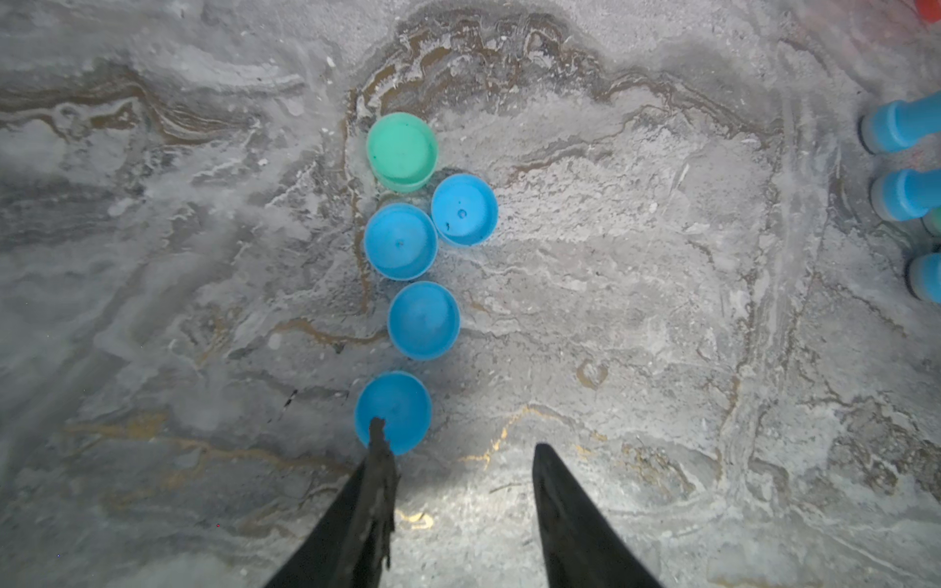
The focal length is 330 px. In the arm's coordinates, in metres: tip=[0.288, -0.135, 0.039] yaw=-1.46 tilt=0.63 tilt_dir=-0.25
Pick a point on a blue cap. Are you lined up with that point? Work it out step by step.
Blue cap: pixel (393, 399)
Where the gripper would land if it went straight down: (444, 429)
Gap right in the image ≈ -0.020 m
Gap up in the image ≈ 0.013 m
Image right, in the arm's axes = (cos(yaw), sin(yaw)) = (cos(-1.46), sin(-1.46)) = (0.111, -0.994)
Image up, in the arm's axes = (-sin(yaw), cos(yaw)) = (0.994, 0.111)
Move = gap right × image right + gap up × image up = -0.020 × (0.111, -0.994) + 0.013 × (0.994, 0.111) = (0.011, 0.021) m
Goal = tip + move = (0.288, -0.135) + (0.011, 0.021) = (0.299, -0.114) m
Length of the move = √(0.011² + 0.021²) = 0.024 m
Lined up (within 0.02 m)? 0.024 ≥ 0.02, so no
